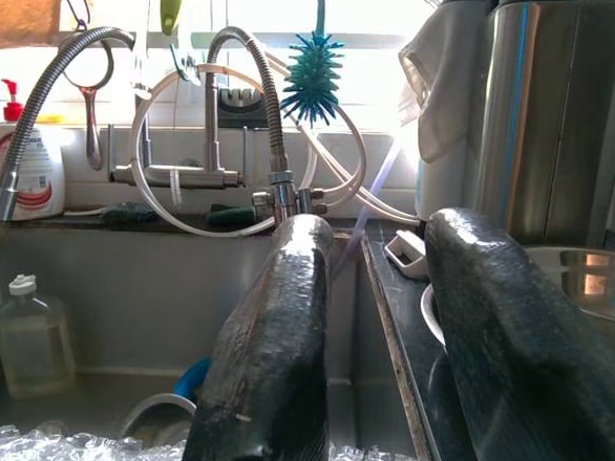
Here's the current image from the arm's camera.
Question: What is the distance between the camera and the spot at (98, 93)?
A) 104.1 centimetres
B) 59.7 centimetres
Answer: B

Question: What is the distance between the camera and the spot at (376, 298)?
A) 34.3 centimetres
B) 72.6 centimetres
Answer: A

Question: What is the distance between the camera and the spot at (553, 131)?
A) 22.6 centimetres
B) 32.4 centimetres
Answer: B

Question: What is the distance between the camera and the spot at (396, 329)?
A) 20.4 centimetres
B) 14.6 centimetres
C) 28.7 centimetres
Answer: C

